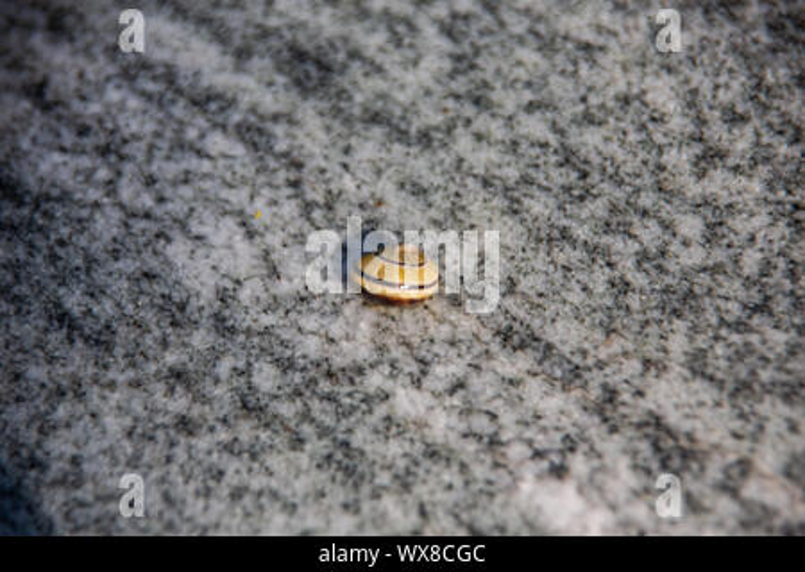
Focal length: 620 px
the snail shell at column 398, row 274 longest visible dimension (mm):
19
